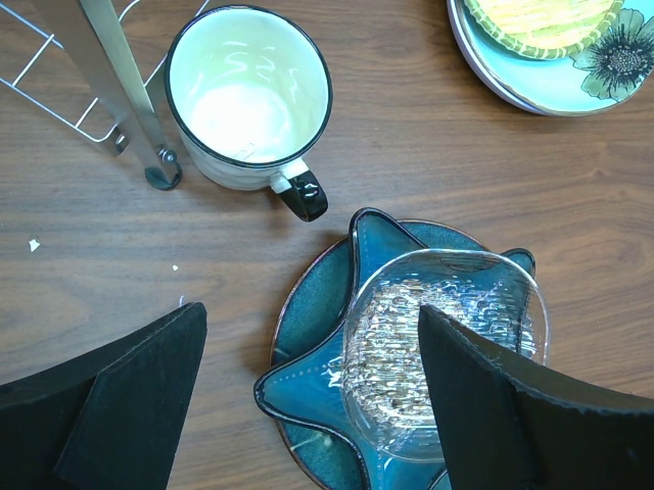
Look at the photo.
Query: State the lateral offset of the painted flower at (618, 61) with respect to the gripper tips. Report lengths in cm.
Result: Right 27 centimeters.
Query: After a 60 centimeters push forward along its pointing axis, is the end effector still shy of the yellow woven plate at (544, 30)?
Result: Nope.
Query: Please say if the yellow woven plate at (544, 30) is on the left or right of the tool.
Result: Right.
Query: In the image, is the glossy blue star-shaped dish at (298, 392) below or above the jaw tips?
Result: Below.
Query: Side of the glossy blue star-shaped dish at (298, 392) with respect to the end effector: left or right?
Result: Left.
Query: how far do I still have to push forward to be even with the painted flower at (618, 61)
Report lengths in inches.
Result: 11 inches.
